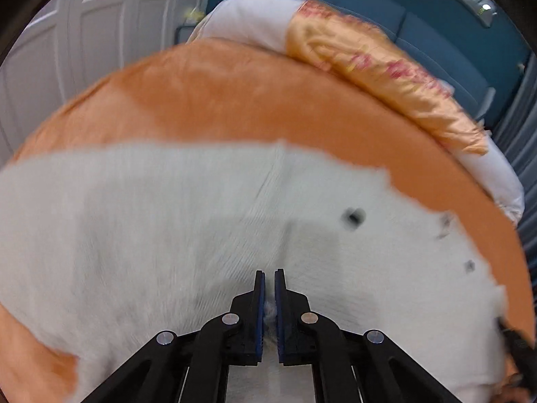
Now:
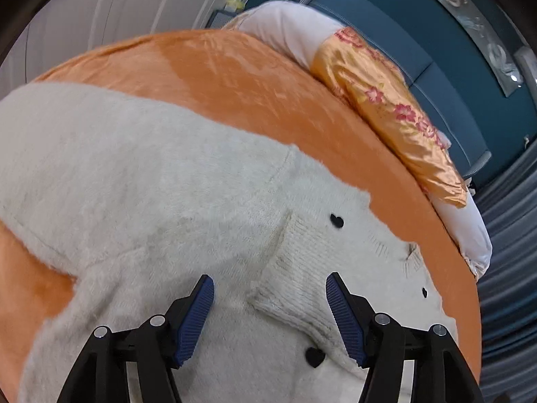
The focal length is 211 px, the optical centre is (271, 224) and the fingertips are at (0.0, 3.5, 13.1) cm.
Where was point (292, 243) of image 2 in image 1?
[301, 262]
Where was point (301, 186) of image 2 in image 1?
[300, 188]
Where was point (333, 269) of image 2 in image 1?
[359, 279]
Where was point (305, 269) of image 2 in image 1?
[323, 290]
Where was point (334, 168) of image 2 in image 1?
[340, 152]
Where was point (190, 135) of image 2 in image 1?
[157, 172]
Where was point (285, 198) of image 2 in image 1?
[282, 210]
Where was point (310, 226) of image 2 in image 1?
[321, 234]
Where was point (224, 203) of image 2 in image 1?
[207, 240]
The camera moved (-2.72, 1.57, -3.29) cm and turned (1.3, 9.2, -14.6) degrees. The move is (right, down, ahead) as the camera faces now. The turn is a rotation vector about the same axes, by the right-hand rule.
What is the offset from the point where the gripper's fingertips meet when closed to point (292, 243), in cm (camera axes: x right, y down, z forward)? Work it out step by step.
In image 1: (301, 262)
Lens distortion: small
With the camera's turn undone = (301, 262) rotated by (-1.3, -9.2, 14.6) degrees = (256, 269)
Disparity in x = 256 − 292 = -36 px
Pixels from centre = 256 − 271 = -15 px
Depth = (focal length × move right − pixels from centre × move ahead) / disparity = (211 × (-2.72) − (-15) × (-3.29)) / (-36) = (-573.92 − 49.35) / (-36) = -623.27 / (-36) = 17.3 cm
Right of the camera = (x − centre x) × depth / focal length = (292 − 271) × 17.3 / 211 = 1.7 cm
Down from the camera = (y − centre y) × depth / focal length = (243 − 224) × 17.3 / 211 = 1.6 cm
Offset = (right, down, depth) − fingertips = (1.7, 1.6, 17.3) − (0.0, 3.5, 13.1) = (1.7, -1.9, 4.2) cm
Between the fingers? no
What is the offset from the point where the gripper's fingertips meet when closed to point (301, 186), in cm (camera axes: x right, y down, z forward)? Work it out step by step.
In image 1: (300, 188)
Lens distortion: small
With the camera's turn undone = (300, 188) rotated by (-1.3, -9.2, 14.6) degrees = (274, 197)
Disparity in x = 274 − 301 = -27 px
Pixels from centre = 274 − 271 = 3 px
Depth = (focal length × move right − pixels from centre × move ahead) / disparity = (211 × (-2.72) − 3 × (-3.29)) / (-27) = (-573.92 − (-9.87)) / (-27) = -564.05 / (-27) = 20.9 cm
Right of the camera = (x − centre x) × depth / focal length = (301 − 271) × 20.9 / 211 = 3.0 cm
Down from the camera = (y − centre y) × depth / focal length = (186 − 224) × 20.9 / 211 = -3.8 cm
Offset = (right, down, depth) − fingertips = (3.0, -3.8, 20.9) − (0.0, 3.5, 13.1) = (3.0, -7.3, 7.8) cm
Between the fingers? no
